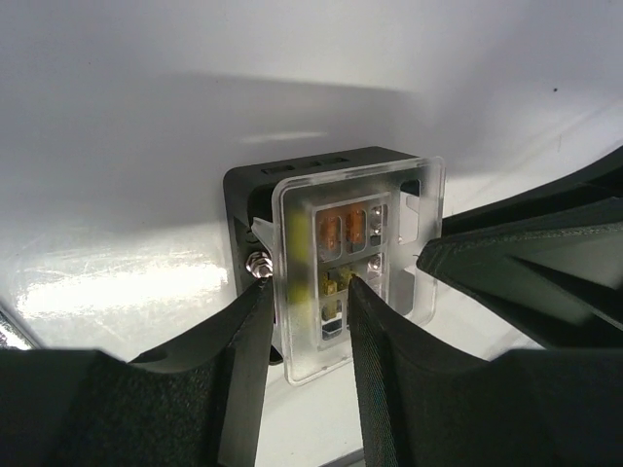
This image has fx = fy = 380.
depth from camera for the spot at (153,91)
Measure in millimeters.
140 millimeters
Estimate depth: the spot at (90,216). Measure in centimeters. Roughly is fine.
15 centimeters
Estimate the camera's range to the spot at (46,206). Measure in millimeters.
137 millimeters
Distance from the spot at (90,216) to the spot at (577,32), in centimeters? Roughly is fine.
29 centimeters
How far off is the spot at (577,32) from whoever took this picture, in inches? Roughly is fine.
9 inches
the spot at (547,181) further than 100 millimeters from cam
Yes
